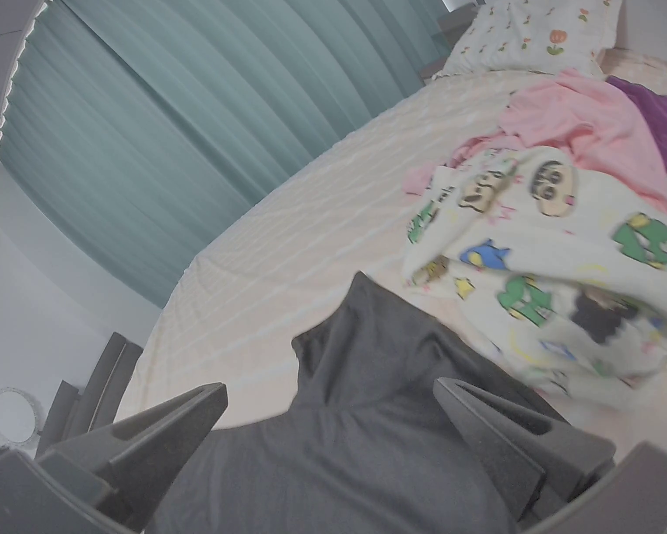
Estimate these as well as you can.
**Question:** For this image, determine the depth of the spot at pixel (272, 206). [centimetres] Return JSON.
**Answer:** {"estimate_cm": 84.0}

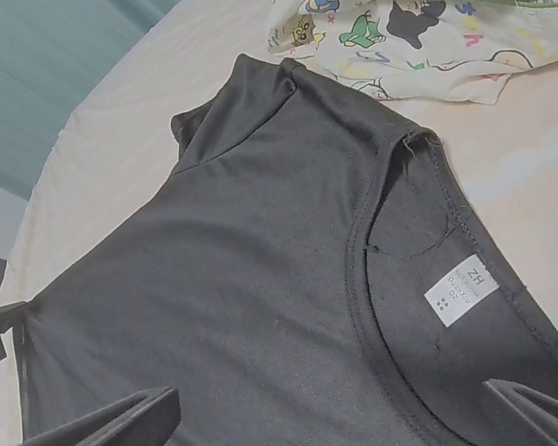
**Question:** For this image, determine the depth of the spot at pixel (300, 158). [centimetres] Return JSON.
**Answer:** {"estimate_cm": 23.6}

